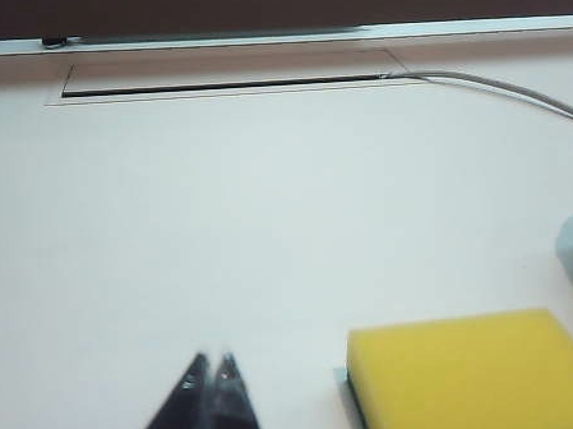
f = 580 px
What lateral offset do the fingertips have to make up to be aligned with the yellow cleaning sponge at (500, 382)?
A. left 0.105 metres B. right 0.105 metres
B. right 0.105 metres

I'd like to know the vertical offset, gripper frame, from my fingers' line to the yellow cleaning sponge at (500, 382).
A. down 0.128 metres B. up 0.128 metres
A. down 0.128 metres

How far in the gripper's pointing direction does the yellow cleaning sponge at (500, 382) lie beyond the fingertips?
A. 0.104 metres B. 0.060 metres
A. 0.104 metres

